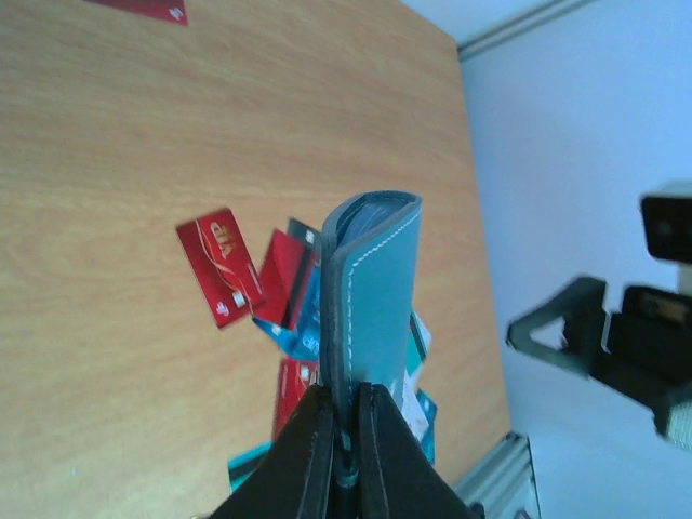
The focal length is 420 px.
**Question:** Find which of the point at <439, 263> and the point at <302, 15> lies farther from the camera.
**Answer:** Between the point at <439, 263> and the point at <302, 15>, the one lying at greater depth is the point at <439, 263>.

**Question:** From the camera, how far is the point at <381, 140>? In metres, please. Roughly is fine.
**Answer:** Along the camera's viewing axis, the point at <381, 140> is 0.55 m out.

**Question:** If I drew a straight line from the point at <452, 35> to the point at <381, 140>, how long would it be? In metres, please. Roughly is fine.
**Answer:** A straight line from the point at <452, 35> to the point at <381, 140> would be 0.34 m long.

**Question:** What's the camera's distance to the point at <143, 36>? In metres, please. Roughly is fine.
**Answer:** The distance from the camera to the point at <143, 36> comes out to 0.33 m.

